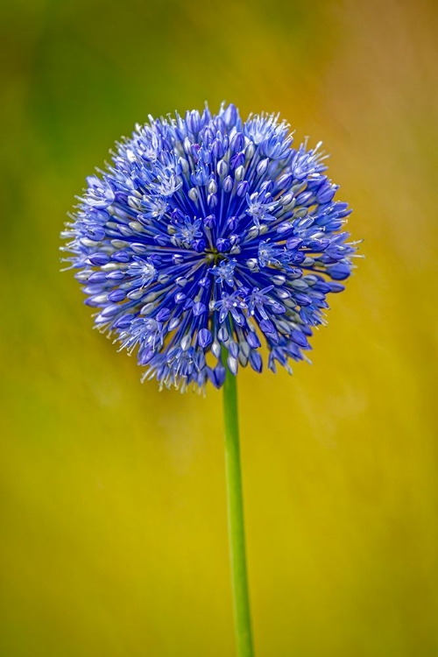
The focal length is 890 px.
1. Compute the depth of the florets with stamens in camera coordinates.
14.7 centimeters
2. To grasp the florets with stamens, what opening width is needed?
4.7 centimeters
